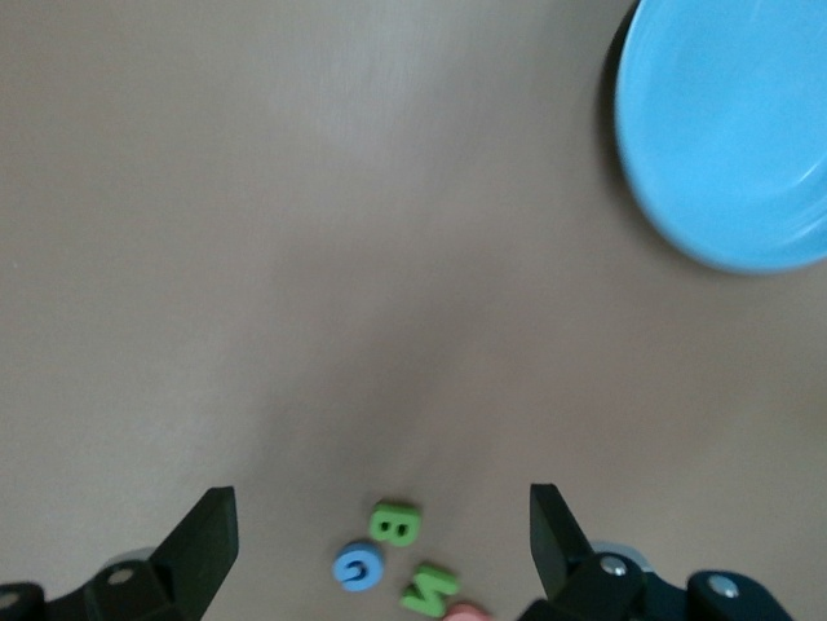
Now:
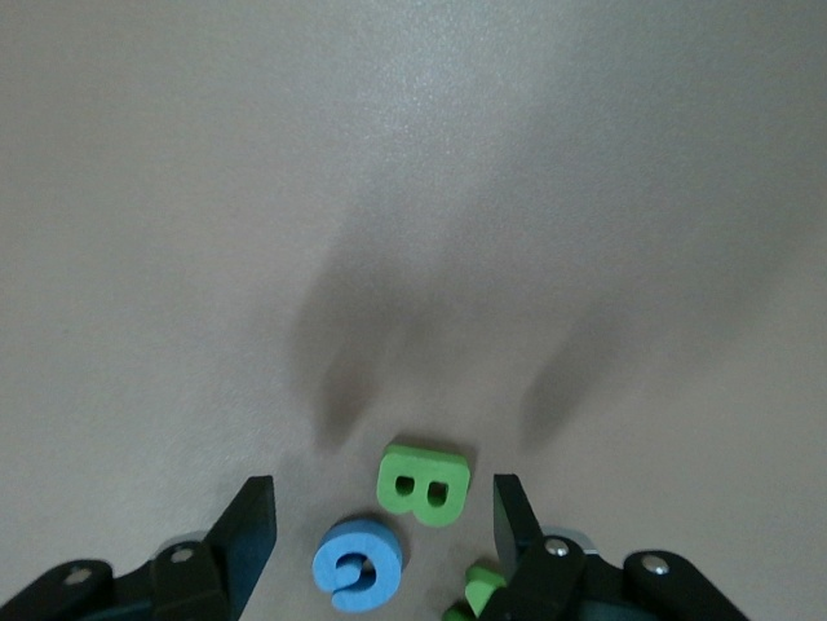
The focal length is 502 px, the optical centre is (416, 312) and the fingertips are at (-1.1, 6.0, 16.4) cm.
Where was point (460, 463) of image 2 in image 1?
[414, 514]
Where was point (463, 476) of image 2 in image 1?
[416, 520]
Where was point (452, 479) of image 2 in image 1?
[410, 522]
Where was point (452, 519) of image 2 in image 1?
[409, 542]
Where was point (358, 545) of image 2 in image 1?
[359, 557]
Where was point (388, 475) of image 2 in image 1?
[377, 522]
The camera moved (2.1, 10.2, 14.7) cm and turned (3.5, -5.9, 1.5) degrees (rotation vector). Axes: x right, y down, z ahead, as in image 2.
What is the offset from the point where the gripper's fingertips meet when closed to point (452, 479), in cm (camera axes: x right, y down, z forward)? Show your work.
In image 1: (410, 522)
Lens distortion: small
Corrected for the turn = (410, 522) rotated by (-3.5, 5.9, -1.5) degrees = (469, 560)
Shift in y = 560 - 479 = 81 px
Pixels from centre = 560 - 312 = 248 px
Depth = (focal length * move down - pixels from centre * move ahead) / shift = (502 * 10.2 - 248 * 14.7) / 81 = (5120.4 - 3645.6) / 81 = 1474.8 / 81 = 18.2 cm
Right of the camera = (x - centre x) * depth / focal length = (452 - 416) * 18.2 / 502 = 1.3 cm
Down from the camera = (y - centre y) * depth / focal length = (479 - 312) * 18.2 / 502 = 6.1 cm
Offset = (right, down, depth) - fingertips = (1.3, 6.1, 18.2) - (-1.1, 6.0, 16.4) = (2.4, 0.1, 1.8) cm
Between the fingers? no
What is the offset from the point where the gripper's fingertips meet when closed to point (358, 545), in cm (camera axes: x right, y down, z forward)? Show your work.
In image 1: (359, 557)
Lens distortion: small
Corrected for the turn = (359, 557) rotated by (-3.5, 5.9, -1.5) degrees = (417, 595)
Shift in x = 417 - 358 = 59 px
Pixels from centre = 417 - 416 = 1 px
Depth = (focal length * move right - pixels from centre * move ahead) / shift = (502 * 2.1 - 1 * 14.7) / 59 = (1054.2 - 14.7) / 59 = 1039.5 / 59 = 17.6 cm
Right of the camera = (x - centre x) * depth / focal length = (358 - 416) * 17.6 / 502 = -2.0 cm
Down from the camera = (y - centre y) * depth / focal length = (545 - 312) * 17.6 / 502 = 8.2 cm
Offset = (right, down, depth) - fingertips = (-2.0, 8.2, 17.6) - (-1.1, 6.0, 16.4) = (-0.9, 2.2, 1.2) cm
Between the fingers? no
